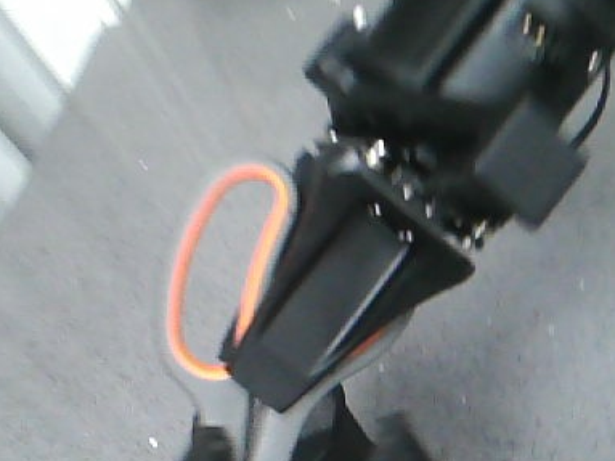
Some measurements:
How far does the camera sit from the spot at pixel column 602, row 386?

46.6 cm

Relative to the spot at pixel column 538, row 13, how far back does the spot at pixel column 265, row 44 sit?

61.9 cm

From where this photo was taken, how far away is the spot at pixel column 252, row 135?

74.7 cm

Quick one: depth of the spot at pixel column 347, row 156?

23.8 cm

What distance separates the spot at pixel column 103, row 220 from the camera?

74.6 cm

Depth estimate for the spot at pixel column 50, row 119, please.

92.7 cm

